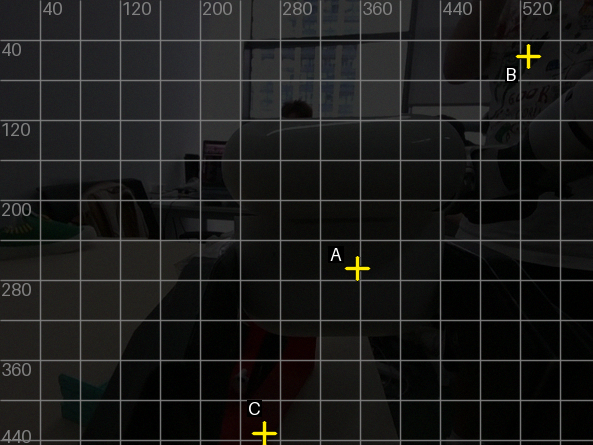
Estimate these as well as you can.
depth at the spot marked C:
10.2 inches
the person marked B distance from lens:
28.5 inches
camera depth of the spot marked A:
3.4 inches
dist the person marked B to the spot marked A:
33.9 inches
